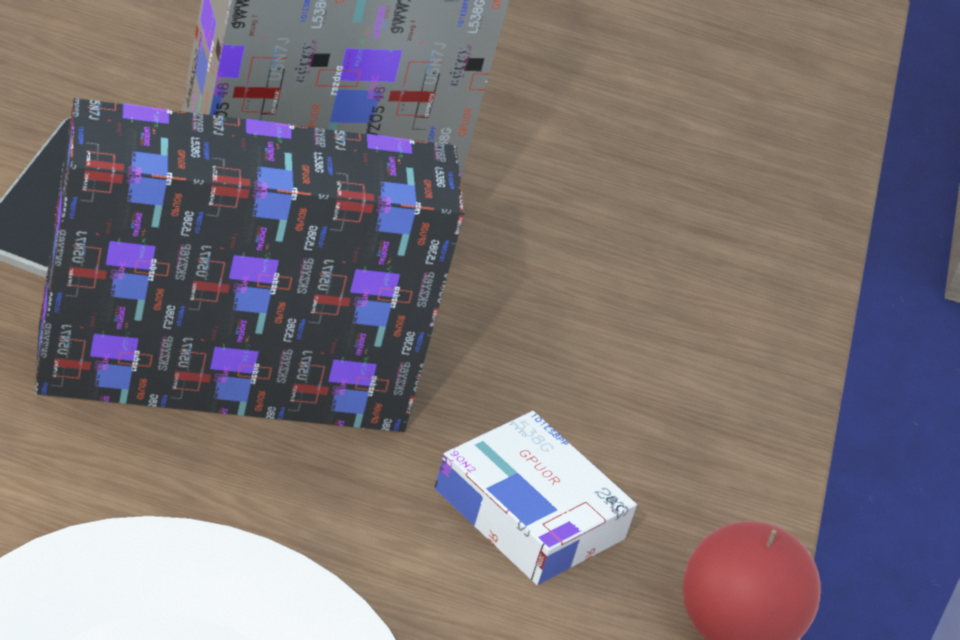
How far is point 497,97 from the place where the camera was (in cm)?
186.6

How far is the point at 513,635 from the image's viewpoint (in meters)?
1.502

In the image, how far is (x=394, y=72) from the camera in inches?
63.35

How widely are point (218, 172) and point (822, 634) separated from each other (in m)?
1.238

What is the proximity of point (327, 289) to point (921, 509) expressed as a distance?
1.325 metres

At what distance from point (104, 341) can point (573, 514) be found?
0.884ft

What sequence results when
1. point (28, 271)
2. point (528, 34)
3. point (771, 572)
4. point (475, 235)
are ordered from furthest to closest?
point (528, 34) > point (475, 235) > point (28, 271) > point (771, 572)

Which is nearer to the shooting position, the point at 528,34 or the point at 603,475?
the point at 603,475

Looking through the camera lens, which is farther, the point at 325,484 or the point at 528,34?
the point at 528,34

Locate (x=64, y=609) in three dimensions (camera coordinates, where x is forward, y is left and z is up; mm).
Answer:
(1436, 209, -146)

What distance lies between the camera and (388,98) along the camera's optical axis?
162.1cm

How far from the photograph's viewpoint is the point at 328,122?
1.622 metres

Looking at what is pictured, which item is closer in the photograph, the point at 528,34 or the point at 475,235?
the point at 475,235

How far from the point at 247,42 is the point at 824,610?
1198 mm

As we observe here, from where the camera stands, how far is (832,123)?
192.7cm

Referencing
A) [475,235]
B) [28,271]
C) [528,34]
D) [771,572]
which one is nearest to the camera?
[771,572]

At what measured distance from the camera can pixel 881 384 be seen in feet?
9.407

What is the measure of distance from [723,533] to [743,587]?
37 millimetres

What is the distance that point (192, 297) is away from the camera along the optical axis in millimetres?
1524

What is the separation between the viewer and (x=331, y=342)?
155.3 cm

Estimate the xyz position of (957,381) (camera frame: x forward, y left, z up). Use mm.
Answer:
(2897, -484, -62)

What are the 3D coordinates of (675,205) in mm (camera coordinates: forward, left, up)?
(1819, -124, 73)

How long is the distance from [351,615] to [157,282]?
0.682 feet
